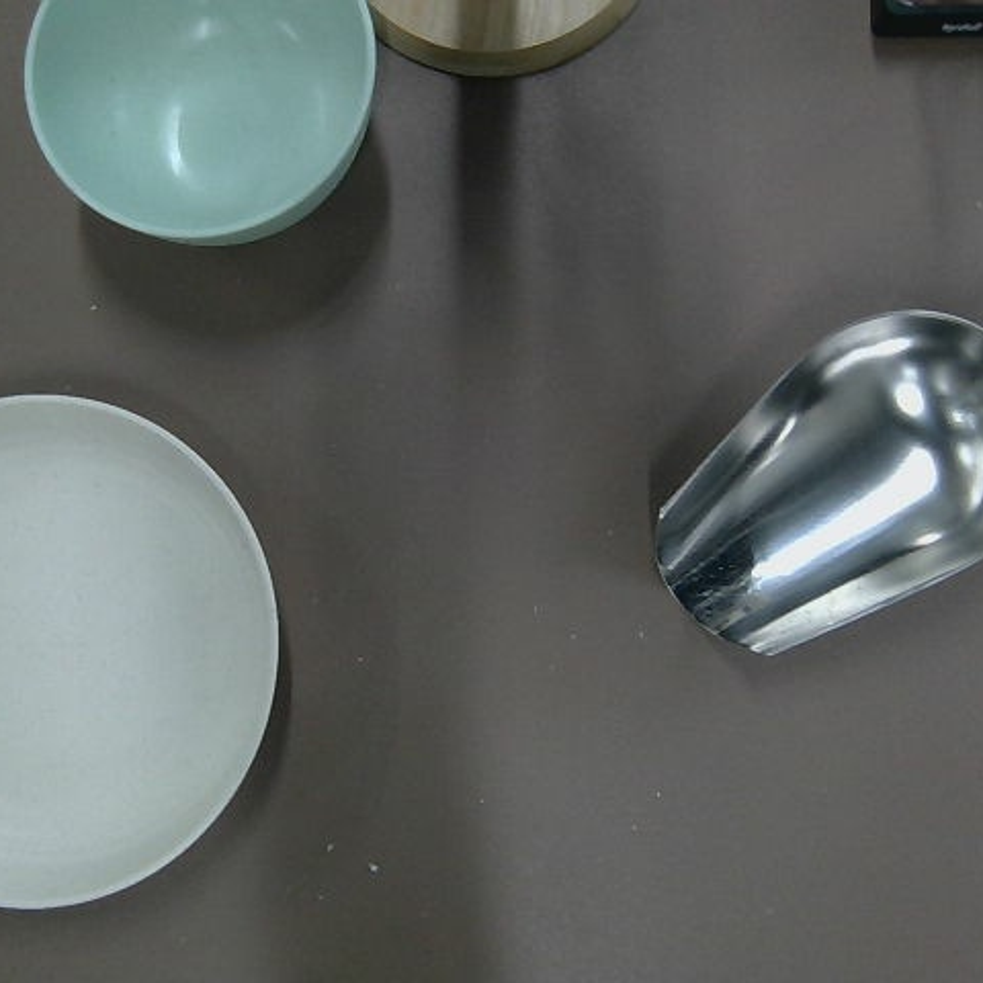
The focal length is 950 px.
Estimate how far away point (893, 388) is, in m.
0.357
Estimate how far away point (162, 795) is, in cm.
38.5
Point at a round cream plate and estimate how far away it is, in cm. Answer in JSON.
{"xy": [46, 605], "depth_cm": 39.7}
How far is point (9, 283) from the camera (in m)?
0.412
